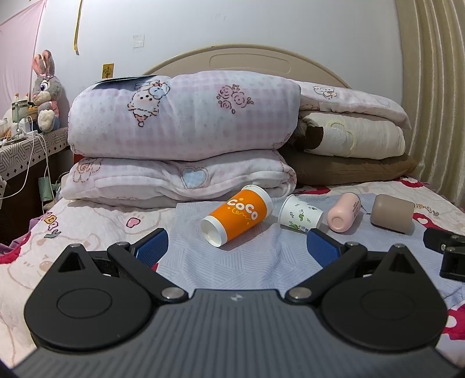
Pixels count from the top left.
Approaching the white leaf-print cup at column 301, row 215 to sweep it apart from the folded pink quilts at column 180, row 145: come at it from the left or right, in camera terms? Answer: left
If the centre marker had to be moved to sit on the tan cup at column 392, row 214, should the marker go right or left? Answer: right
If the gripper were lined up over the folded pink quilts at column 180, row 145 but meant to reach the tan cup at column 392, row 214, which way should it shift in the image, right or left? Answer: right
